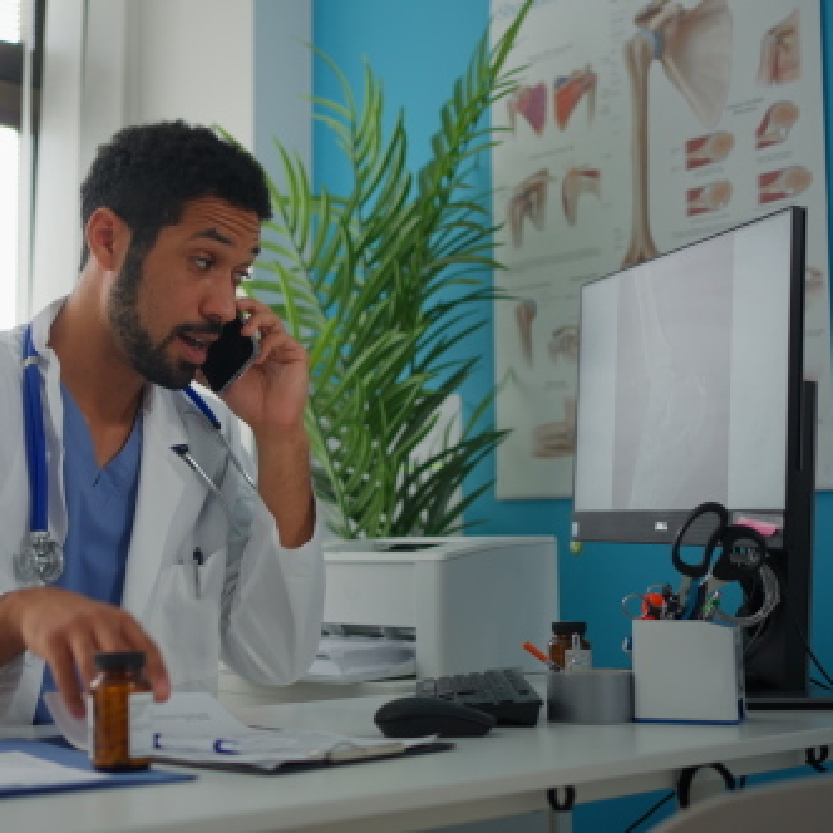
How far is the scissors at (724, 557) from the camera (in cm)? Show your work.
Opposite edges: (723, 505), (723, 619)
Physical span across the line of sight ≈ 13.2 cm
Apparent span = 619 - 505 = 114 px
Focal length ≈ 1460 px
Distance = focal length · physical span / apparent span = 1460 · 13.2 / 114 = 169.1 cm
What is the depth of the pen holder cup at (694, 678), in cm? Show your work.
Opposite edges: (632, 672), (743, 672)
Physical span across the line of sight ≈ 11.8 cm
Apparent span = 743 - 632 = 111 px
Distance = focal length · physical span / apparent span = 1460 · 11.8 / 111 = 155.2 cm
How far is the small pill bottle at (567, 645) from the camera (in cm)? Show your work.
Opposite edges: (560, 620), (560, 670)
Physical span across the line of sight ≈ 5.7 cm
Apparent span = 670 - 620 = 50 px
Distance = focal length · physical span / apparent span = 1460 · 5.7 / 50 = 166.4 cm
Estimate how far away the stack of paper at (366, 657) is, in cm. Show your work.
Opposite edges: (309, 667), (416, 670)
Physical span across the line of sight ≈ 17.0 cm
Apparent span = √((416 - 309)² + (670 - 667)²) = 107 px
Distance = focal length · physical span / apparent span = 1460 · 17.0 / 107 = 232.0 cm
